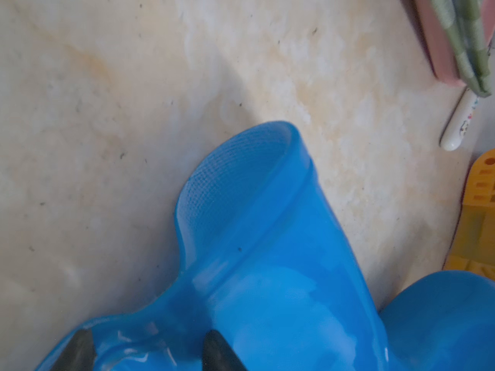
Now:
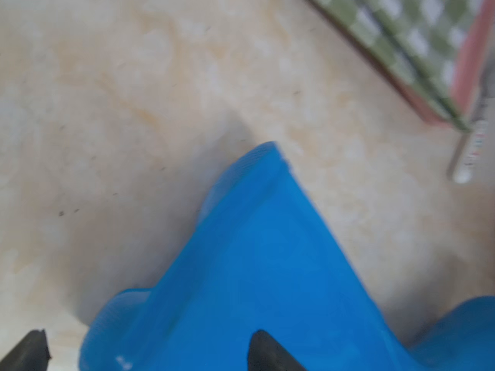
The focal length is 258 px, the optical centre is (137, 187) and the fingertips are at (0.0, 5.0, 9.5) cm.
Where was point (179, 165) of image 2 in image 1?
[148, 148]
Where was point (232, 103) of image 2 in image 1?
[228, 43]
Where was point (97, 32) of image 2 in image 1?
out of view
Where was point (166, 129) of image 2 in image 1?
[128, 88]
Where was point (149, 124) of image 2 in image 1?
[99, 79]
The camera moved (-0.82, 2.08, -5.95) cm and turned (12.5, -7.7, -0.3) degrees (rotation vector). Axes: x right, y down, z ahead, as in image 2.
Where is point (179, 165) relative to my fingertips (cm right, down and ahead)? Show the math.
Same point in image 1: (148, 148)
Lens distortion: small
Without the rotation = (148, 148) rotated by (-12.5, 7.7, 0.3) degrees = (183, 205)
Parallax in y = 205 − 165 = 40 px
Pixels from centre = 205 − 187 = 18 px
Depth = (focal length × move down − pixels from centre × move ahead) ÷ parallax = (258 × 2.08 − 18 × (-5.95)) ÷ 40 = (536.64 − (-107.1)) ÷ 40 = 643.74 ÷ 40 = 16.1 cm
Right of the camera = (x − centre x) × depth ÷ focal length = (179 − 137) × 16.1 ÷ 258 = 2.6 cm
Down from the camera = (y − centre y) × depth ÷ focal length = (165 − 187) × 16.1 ÷ 258 = -1.4 cm
Offset = (right, down, depth) − fingertips = (2.6, -1.4, 16.1) − (0.0, 5.0, 9.5) = (2.6, -6.4, 6.6) cm
Between the fingers? no
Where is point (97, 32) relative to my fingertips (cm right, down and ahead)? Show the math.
Same point in image 1: out of view, so can't triangulate
Depth ≈ 14.9 cm
Right of the camera ≈ -2.3 cm
Down from the camera ≈ -8.4 cm
Offset = (right, down, depth) − fingertips = (-2.3, -8.4, 14.9) − (0.0, 5.0, 9.5) = (-2.3, -13.4, 5.4) cm
Between the fingers? no
